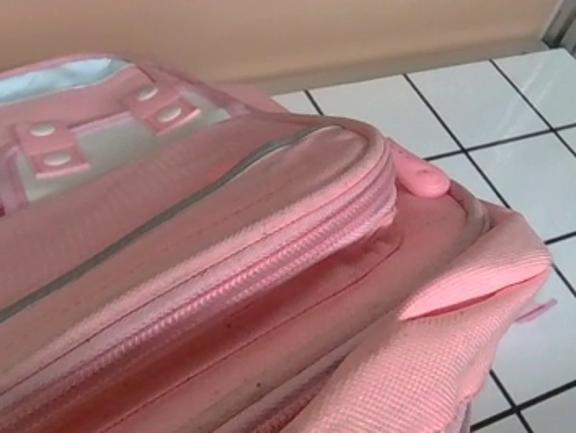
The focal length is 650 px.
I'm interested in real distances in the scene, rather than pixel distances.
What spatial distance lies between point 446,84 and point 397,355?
0.526 meters

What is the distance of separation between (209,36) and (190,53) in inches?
0.78

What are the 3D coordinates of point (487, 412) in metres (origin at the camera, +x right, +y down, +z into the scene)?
(0.121, 0.120, 0.392)

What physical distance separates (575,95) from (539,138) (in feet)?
0.281

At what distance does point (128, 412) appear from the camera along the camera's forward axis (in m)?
0.128

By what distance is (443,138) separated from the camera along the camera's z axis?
54.4cm

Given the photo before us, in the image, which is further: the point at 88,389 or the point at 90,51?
the point at 90,51

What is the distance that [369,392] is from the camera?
0.096 m

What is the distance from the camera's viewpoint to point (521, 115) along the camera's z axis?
584 mm

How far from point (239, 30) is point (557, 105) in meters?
0.300

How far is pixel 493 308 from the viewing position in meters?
0.113

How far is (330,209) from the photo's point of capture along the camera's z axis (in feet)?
0.486

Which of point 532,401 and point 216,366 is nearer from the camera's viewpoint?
point 216,366

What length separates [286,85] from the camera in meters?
0.547

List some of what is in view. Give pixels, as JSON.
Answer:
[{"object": "pink backpack", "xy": [115, 275]}]

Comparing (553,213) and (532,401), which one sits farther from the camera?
(553,213)

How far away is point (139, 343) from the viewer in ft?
0.449

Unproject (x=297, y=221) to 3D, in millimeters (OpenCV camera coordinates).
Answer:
(2, 1, 145)
